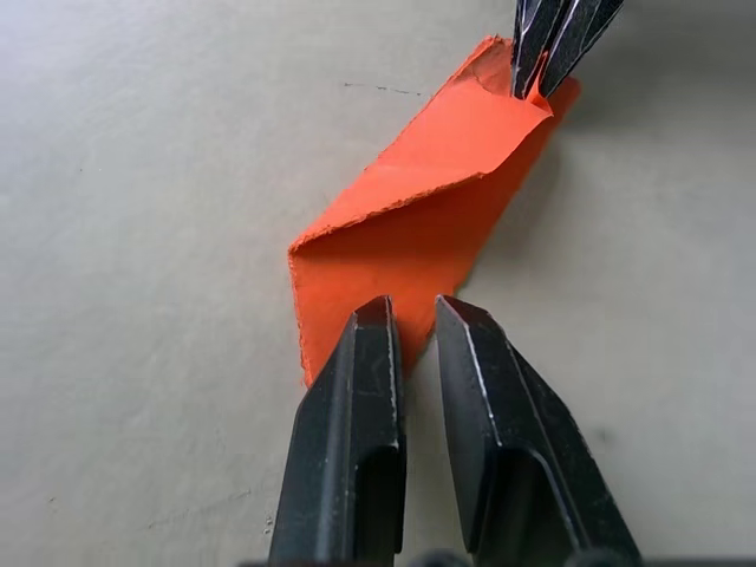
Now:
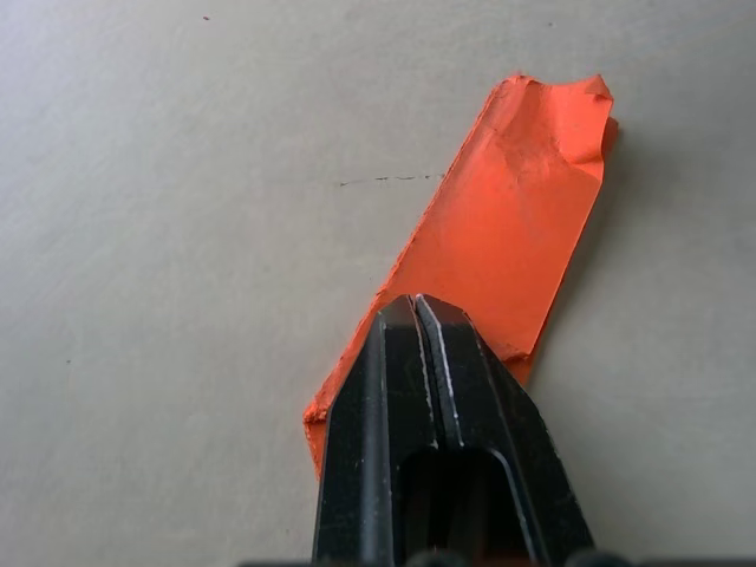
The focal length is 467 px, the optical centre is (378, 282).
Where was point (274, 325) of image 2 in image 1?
[268, 175]
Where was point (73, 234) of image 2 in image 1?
[102, 72]
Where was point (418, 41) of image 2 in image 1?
out of view
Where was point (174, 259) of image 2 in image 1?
[190, 110]
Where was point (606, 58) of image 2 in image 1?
hidden
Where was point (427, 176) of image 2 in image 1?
[418, 93]
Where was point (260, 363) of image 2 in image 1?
[250, 200]
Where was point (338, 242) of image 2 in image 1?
[334, 126]
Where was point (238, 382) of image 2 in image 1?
[229, 210]
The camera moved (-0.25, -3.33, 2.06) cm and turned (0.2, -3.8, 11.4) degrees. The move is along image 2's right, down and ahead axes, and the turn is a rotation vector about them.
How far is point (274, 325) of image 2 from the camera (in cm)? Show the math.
In image 1: (268, 175)
Lens distortion: small
With the camera's turn undone = (268, 175) rotated by (-0.2, 3.8, -11.4) degrees = (282, 199)
Shift in y = 199 - 325 = -126 px
Pixels from centre = 199 - 282 = -83 px
Depth = (focal length × move down - pixels from centre × move ahead) / shift = (467 × (-3.33) - (-83) × 2.06) / (-126) = (-1555.11 - (-170.98)) / (-126) = -1384.13 / (-126) = 11.0 cm
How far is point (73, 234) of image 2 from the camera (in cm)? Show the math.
In image 1: (102, 72)
Lens distortion: small
With the camera's turn undone = (102, 72) rotated by (-0.2, 3.8, -11.4) degrees = (109, 135)
Shift in y = 135 - 234 = -99 px
Pixels from centre = 135 - 282 = -147 px
Depth = (focal length × move down - pixels from centre × move ahead) / shift = (467 × (-3.33) - (-147) × 2.06) / (-99) = (-1555.11 - (-302.82)) / (-99) = -1252.29 / (-99) = 12.6 cm
